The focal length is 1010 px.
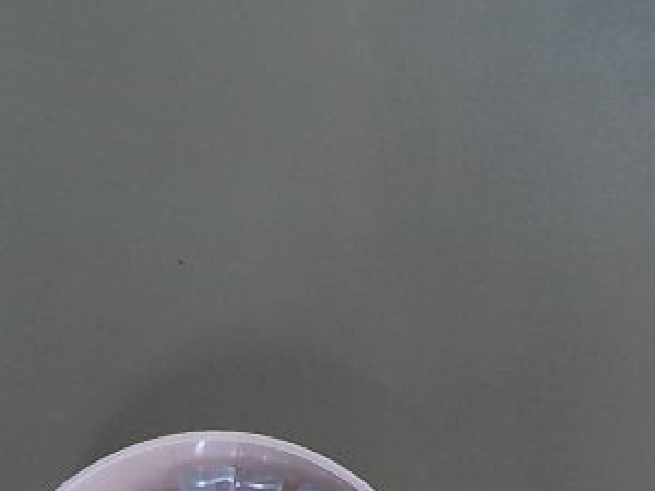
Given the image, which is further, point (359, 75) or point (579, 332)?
point (359, 75)

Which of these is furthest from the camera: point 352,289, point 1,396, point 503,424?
point 1,396

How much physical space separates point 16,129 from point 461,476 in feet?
0.976

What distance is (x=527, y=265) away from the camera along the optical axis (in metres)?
0.473

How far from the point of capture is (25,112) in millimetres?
566

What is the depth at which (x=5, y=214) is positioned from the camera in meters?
0.555

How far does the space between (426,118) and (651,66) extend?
113 mm

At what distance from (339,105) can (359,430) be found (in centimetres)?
16.4

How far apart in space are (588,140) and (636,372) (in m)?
0.115

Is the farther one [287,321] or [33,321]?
[33,321]

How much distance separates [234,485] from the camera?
42.9 centimetres

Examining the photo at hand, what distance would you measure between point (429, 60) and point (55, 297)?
0.732 ft

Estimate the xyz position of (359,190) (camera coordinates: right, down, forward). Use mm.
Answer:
(16, -27, 505)

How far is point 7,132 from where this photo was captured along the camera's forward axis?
1.857 feet

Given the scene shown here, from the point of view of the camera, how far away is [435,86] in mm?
508

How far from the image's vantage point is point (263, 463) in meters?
0.419

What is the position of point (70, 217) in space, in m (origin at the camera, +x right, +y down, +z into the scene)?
(-0.129, -0.014, 0.544)

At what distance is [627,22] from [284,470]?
0.270 meters

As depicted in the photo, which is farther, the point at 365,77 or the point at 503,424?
the point at 365,77

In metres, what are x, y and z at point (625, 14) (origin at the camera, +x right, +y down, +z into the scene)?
(0.146, -0.114, 0.490)

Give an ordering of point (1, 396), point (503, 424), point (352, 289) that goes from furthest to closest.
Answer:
point (1, 396), point (352, 289), point (503, 424)

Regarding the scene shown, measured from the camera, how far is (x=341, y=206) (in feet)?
1.660

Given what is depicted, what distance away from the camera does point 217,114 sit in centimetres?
53.6
